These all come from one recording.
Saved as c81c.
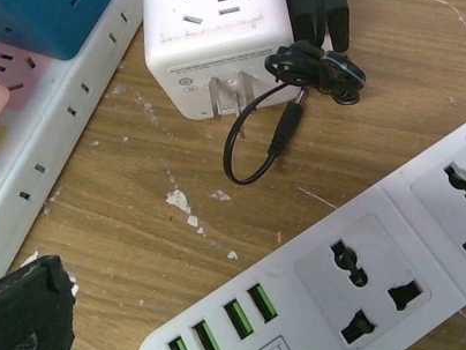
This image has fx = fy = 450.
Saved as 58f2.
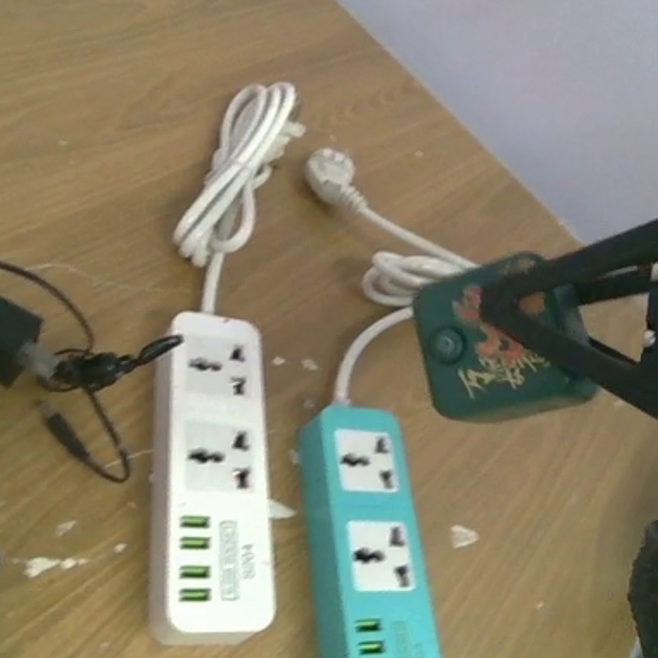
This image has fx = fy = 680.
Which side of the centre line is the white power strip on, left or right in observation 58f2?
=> left
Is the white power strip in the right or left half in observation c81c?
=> right
